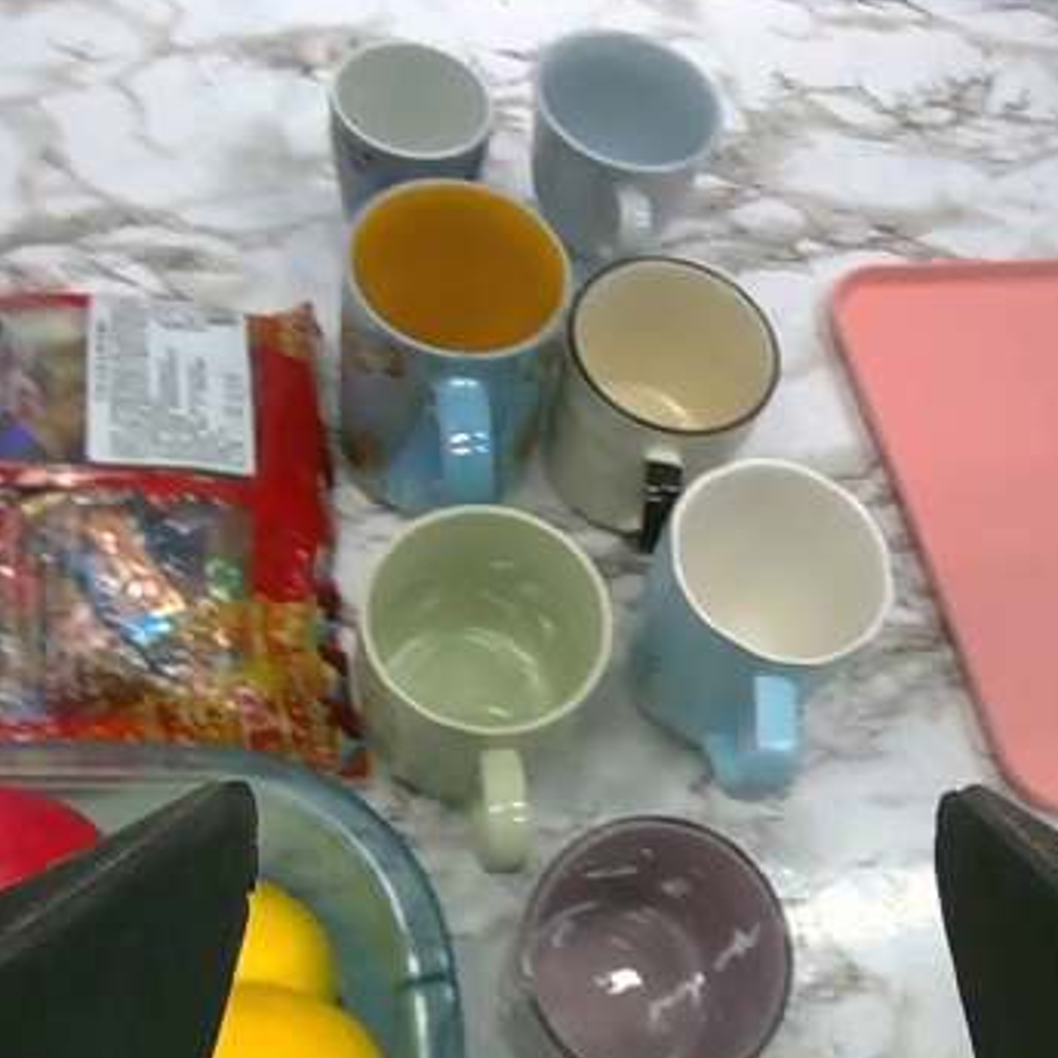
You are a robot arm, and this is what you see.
Operator: The purple mug @ (653, 961) is fixed in place; which horizontal direction should the green mug @ (478, 638) be shifted to reach it?
a. right
b. left
Robot: a.
Operator: If the green mug @ (478, 638) marks the destination, how far should the pale blue mug @ (761, 592) travel left/right, up/down and forward/back as the camera sees it?
a. right 11.3cm, down 1.6cm and forward 4.9cm
b. left 11.3cm, down 1.6cm and forward 4.9cm
Robot: b.
Operator: Is the 10cm finger gap wide enough to fit the pale blue mug @ (761, 592)?
a. Yes
b. No
Robot: a.
Operator: The purple mug @ (653, 961) won't move. To reach it, does the pale blue mug @ (761, 592) go up or down in the image?
a. up
b. down
Robot: b.
